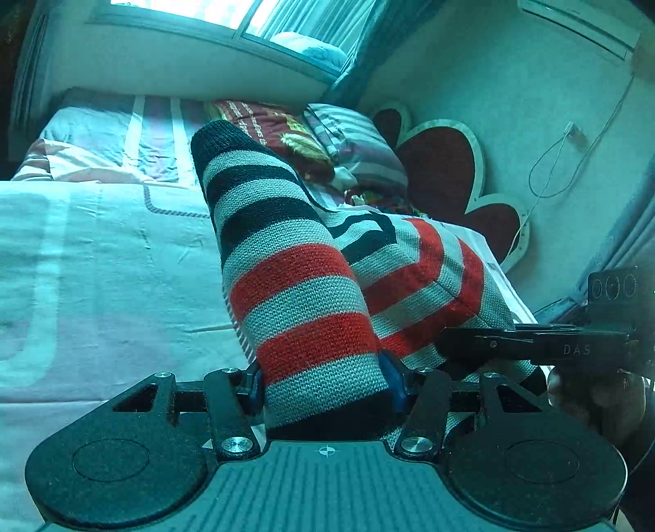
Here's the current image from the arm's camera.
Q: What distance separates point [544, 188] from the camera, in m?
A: 1.229
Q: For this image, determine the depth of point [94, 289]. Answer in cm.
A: 21.7
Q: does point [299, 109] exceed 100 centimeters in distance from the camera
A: yes
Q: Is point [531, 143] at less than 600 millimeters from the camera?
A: no
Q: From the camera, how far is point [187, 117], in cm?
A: 122.1
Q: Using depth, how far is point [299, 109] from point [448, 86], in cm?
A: 99.7
